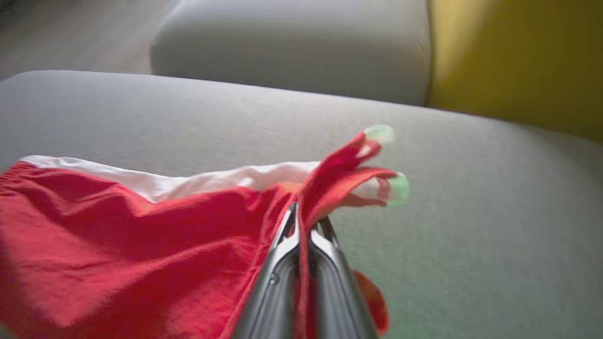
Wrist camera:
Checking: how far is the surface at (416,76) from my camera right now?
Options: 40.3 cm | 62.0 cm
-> 40.3 cm
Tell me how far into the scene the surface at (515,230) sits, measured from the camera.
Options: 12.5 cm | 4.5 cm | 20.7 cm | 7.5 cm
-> 20.7 cm
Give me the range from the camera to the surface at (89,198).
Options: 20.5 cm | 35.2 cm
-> 20.5 cm
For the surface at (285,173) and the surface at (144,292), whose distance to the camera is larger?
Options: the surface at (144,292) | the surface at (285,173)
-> the surface at (285,173)
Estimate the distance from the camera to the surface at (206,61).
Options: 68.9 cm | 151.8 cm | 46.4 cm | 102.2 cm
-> 46.4 cm
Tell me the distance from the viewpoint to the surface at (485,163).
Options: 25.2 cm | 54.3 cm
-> 25.2 cm
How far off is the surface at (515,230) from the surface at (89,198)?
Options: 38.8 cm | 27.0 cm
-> 38.8 cm
